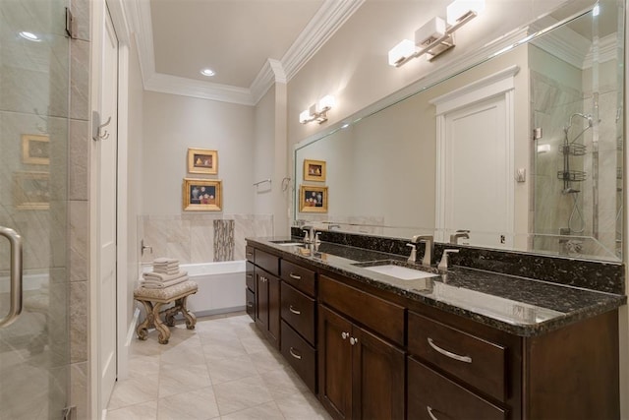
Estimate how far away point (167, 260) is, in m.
2.951
